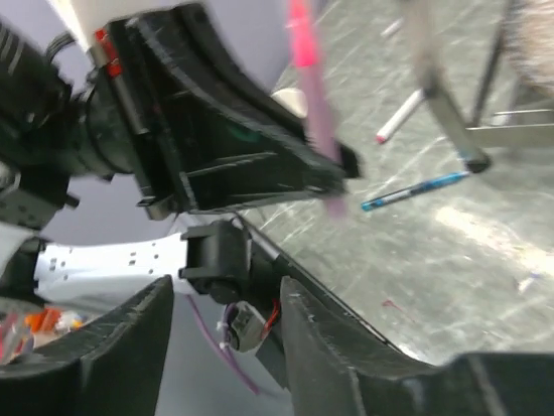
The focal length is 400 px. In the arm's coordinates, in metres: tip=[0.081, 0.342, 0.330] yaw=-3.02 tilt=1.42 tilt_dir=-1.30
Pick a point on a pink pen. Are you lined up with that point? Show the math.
Pink pen: pixel (304, 44)
Where the gripper would land if lowered straight down: (490, 378)
Gap right in the picture ≈ 0.047 m (measured in the arm's xy plane; from this camera angle, the point appears left of the landing spot)
Gap up in the picture ≈ 0.092 m
Picture right, in the arm's axes = (cos(yaw), sin(yaw)) = (cos(-3.02), sin(-3.02)) = (-0.993, -0.121)
Picture up, in the arm's axes = (-sin(yaw), cos(yaw)) = (0.121, -0.993)
Move = gap right × picture right + gap up × picture up = 0.047 × (-0.993, -0.121) + 0.092 × (0.121, -0.993) = (-0.036, -0.097) m
New position = tip + move = (0.081, 0.342) + (-0.036, -0.097) = (0.045, 0.245) m
Length of the move = √((-0.036)² + (-0.097)²) = 0.103 m
Lined up (within 0.02 m)? 0.103 ≥ 0.02, so no
